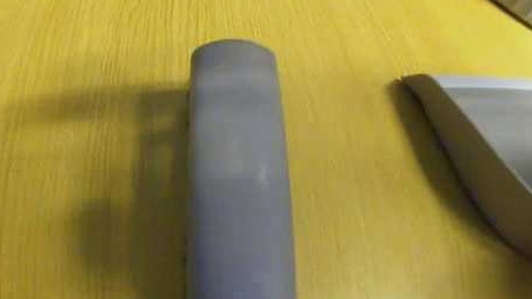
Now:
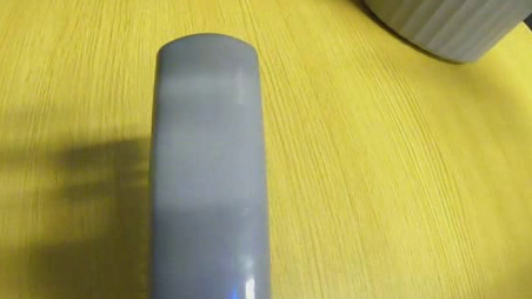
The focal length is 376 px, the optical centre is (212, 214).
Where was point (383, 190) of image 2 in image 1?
hidden
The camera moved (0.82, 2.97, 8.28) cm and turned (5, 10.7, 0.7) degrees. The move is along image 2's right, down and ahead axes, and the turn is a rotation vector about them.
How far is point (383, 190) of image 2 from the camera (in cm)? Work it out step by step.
Same point in image 1: hidden, so can't triangulate
Estimated depth ≈ 23.1 cm
